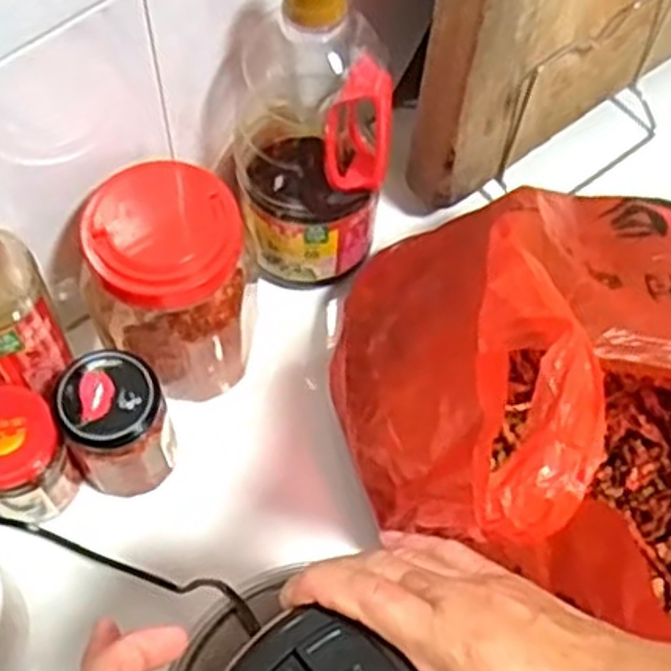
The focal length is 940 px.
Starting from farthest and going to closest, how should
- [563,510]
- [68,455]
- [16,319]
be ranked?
[68,455], [16,319], [563,510]

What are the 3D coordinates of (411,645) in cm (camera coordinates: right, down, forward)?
(2.8, 11.5, 34.5)

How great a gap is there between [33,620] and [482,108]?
448 mm

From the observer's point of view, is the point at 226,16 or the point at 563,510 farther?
the point at 226,16

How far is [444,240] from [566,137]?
262 millimetres

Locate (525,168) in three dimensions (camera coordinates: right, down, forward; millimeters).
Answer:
(172, -151, 862)

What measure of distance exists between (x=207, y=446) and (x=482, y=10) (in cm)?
33.4

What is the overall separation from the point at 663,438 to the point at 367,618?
36.7cm

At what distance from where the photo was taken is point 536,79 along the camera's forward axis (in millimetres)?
673

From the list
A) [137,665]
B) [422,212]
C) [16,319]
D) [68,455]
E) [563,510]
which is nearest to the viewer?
[137,665]

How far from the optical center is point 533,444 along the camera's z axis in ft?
1.291

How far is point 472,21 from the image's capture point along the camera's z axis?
0.568 meters

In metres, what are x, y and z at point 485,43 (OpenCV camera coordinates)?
(0.091, -0.179, 0.584)

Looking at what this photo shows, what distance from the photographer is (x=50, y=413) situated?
0.566 metres

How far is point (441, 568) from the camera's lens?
395mm

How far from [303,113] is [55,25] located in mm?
157

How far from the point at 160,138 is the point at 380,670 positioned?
39.8cm

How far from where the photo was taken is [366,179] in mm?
637

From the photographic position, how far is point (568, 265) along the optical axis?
547 millimetres

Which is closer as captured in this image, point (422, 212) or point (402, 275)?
point (402, 275)

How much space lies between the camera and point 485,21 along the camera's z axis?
568 mm

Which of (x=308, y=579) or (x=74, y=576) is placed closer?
(x=308, y=579)

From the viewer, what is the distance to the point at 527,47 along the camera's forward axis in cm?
63.3
